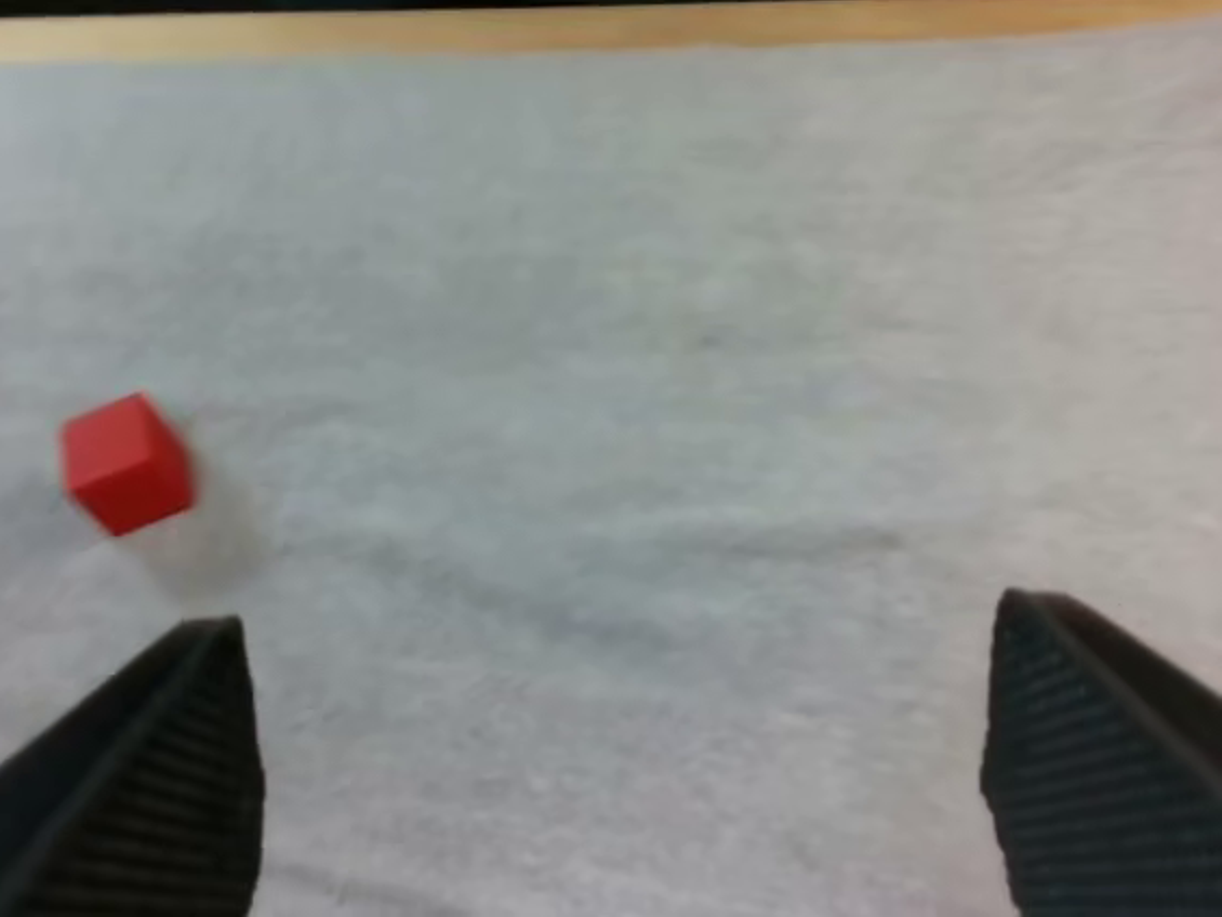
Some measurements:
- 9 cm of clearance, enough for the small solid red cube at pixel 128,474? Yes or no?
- Yes.
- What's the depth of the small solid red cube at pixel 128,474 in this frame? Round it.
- 55 cm.
